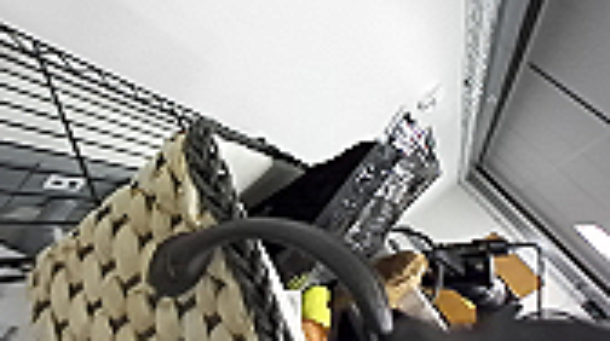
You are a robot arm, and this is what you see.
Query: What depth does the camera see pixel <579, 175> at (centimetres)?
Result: 232 centimetres
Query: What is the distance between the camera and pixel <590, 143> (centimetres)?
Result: 196 centimetres
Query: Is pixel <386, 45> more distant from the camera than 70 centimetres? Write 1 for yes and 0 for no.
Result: 1
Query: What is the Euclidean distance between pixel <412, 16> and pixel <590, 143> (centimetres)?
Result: 176 centimetres
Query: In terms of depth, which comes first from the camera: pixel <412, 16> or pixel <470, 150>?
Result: Pixel <412, 16>
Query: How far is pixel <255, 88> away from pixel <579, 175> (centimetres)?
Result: 260 centimetres
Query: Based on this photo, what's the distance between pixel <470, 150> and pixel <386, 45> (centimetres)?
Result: 203 centimetres
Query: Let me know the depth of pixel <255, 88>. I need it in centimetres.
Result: 83 centimetres
